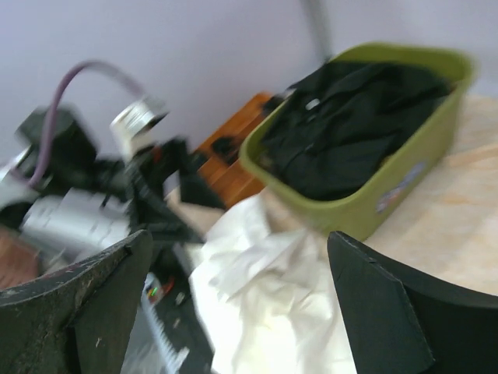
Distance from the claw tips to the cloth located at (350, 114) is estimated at 39.1 centimetres.
